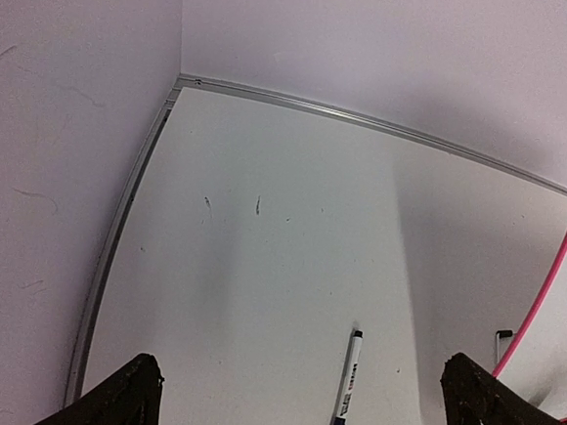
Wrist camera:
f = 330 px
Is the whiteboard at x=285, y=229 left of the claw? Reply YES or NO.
YES

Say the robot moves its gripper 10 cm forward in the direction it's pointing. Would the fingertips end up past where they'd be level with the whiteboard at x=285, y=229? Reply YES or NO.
NO

